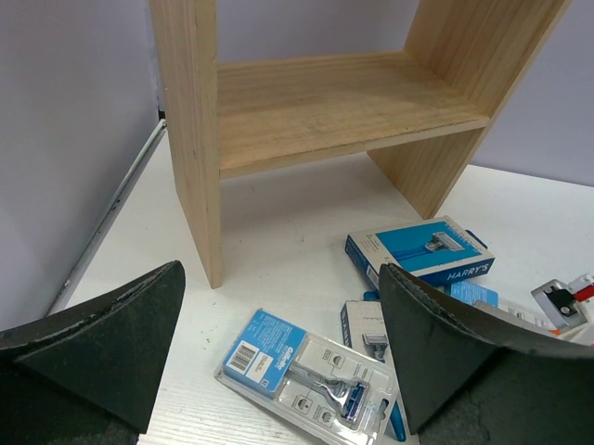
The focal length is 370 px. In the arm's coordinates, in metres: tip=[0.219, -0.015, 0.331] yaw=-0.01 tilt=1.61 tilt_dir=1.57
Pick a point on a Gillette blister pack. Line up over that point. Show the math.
Gillette blister pack: pixel (327, 388)
Where the gripper would land: (249, 438)
Gap right in the image: about 0.081 m
Gap up in the image: about 0.046 m
Image right, in the arm's axes = (cos(yaw), sin(yaw)) = (cos(-0.01), sin(-0.01)) = (1.000, -0.010)
Image up, in the arm's axes = (-sin(yaw), cos(yaw)) = (0.010, 1.000)
Move = gap right * image right + gap up * image up = 0.081 * (1.000, -0.010) + 0.046 * (0.010, 1.000) = (0.081, 0.045) m
Goal = tip + move = (0.219, -0.015) + (0.081, 0.045) = (0.300, 0.030) m
Length of the move = sqrt(0.081^2 + 0.045^2) = 0.093 m
Lined up before moving (within 0.02 m)? 0.093 >= 0.02, so no
